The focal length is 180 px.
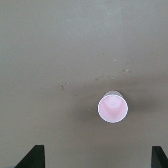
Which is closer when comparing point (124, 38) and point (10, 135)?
point (124, 38)

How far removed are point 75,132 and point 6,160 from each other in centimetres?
25.5

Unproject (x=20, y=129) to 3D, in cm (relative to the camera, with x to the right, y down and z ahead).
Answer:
(-19.7, 14.4, 60.5)

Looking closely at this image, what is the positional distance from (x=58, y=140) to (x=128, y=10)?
44.6 centimetres

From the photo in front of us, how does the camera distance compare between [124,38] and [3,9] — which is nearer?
[124,38]

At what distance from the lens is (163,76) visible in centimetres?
50.2

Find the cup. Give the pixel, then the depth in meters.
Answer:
(112, 108), 0.537 meters

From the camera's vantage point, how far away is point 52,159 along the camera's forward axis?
2.006 ft

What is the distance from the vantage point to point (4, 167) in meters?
0.644

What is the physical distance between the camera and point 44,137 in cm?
59.8

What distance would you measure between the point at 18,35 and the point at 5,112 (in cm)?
23.7

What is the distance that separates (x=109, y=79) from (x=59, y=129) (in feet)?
0.731

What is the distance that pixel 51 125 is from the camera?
0.586 metres

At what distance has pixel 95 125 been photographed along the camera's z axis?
565mm

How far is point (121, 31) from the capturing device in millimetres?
494

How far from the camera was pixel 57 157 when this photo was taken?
60.8cm

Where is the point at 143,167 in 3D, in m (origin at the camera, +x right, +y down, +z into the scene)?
(0.192, 0.274, 0.572)

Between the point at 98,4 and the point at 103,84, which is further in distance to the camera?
the point at 103,84
